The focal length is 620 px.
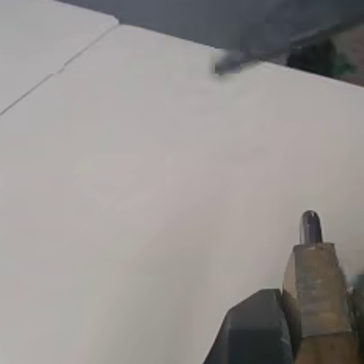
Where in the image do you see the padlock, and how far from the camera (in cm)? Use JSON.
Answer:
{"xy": [322, 345], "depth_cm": 8.3}

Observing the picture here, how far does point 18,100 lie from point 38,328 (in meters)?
0.23

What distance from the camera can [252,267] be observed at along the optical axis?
1.109 ft

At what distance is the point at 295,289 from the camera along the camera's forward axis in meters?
0.10

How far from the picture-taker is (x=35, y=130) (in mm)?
442

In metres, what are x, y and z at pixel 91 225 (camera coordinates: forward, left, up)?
(0.358, 0.049, -0.025)

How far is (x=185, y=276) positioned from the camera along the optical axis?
326mm

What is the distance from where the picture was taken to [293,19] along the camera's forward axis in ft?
0.49

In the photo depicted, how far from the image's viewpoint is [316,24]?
14.9 centimetres

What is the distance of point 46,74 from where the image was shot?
1.709 ft

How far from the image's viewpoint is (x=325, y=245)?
0.11 m

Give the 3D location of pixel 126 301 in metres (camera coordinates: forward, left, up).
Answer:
(0.306, 0.027, -0.059)
